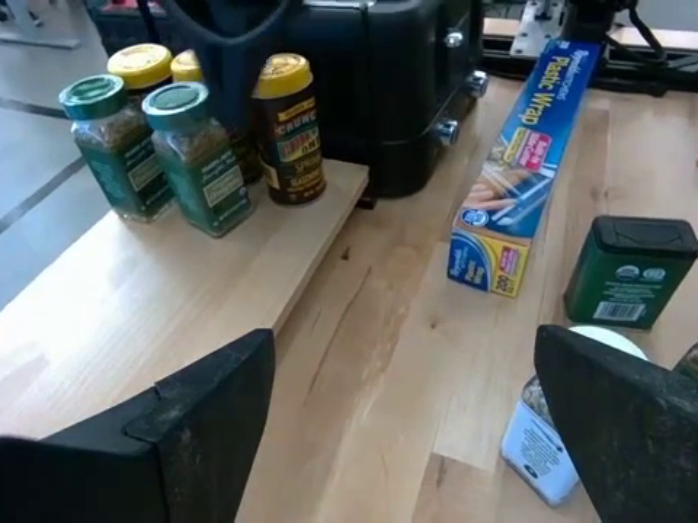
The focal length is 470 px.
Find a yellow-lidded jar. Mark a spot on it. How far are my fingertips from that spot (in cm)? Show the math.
Where the fingertips would meet: at (400, 347), depth ≈ 11.0 cm
Yellow-lidded jar: at (141, 60), depth ≈ 35.6 cm
Forward = object depth - fingertip depth = 35.6 - 11.0 = 24.6 cm
Right of the fingertips ≈ -17.4 cm
Down from the fingertips ≈ -17.5 cm
Straight-line distance = sqrt(forward^2 + right^2 + down^2) = sqrt(24.6^2 + (-17.4)^2 + (-17.5)^2) = 34.8 cm
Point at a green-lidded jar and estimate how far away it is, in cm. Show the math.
Location: (109, 124)
Opposite edges: (84, 79), (154, 218)
Apparent span = sqrt((154 - 84)^2 + (218 - 79)^2) = 156 px
Real span ≈ 11.3 cm
Depth = focal length * real span / apparent span = 470 * 11.3 / 156 = 34.0 cm
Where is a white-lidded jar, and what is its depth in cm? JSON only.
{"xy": [535, 455], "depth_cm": 25.1}
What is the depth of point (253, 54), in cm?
24.5
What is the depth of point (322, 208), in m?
0.39
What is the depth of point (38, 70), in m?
2.86
